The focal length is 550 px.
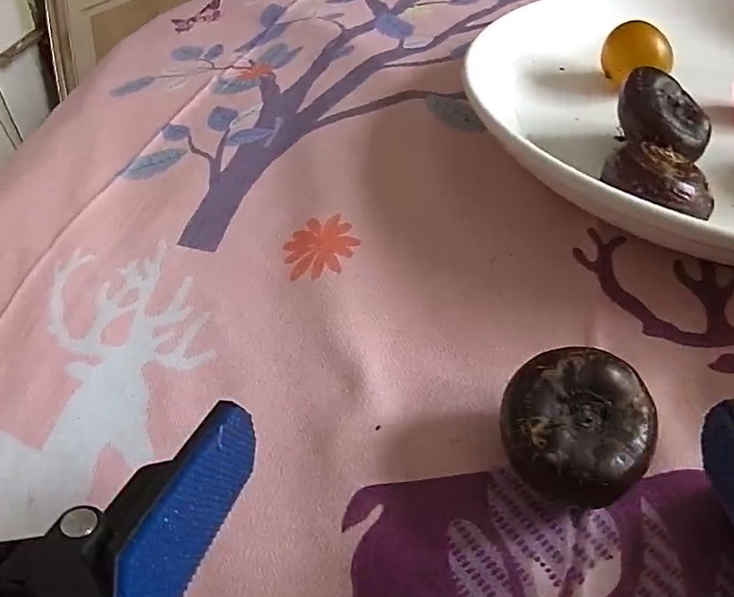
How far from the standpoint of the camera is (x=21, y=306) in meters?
0.228

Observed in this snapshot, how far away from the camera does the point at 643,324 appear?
16.1 cm

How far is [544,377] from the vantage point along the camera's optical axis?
125mm

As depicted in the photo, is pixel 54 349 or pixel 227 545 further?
pixel 54 349

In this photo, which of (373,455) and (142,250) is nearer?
(373,455)

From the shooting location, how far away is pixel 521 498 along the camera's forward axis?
0.448ft

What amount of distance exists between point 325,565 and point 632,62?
0.247 meters

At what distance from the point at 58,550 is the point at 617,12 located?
0.357 meters

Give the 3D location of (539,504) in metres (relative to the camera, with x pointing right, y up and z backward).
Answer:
(0.043, -0.056, -0.134)

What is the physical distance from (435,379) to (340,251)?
0.230 ft

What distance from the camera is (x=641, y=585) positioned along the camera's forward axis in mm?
112

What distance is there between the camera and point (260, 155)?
0.275 metres

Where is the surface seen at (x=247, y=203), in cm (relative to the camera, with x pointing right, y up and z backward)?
(-5.6, 4.3, -24.9)

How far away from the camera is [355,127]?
273 mm

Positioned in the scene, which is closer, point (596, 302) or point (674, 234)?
point (674, 234)

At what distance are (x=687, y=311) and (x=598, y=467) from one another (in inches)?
3.13

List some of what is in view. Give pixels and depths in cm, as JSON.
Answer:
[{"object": "plate", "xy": [530, 112], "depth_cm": 23.8}, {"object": "dark fruit", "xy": [578, 427], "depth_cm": 11.7}]

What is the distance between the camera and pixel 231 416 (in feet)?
0.366
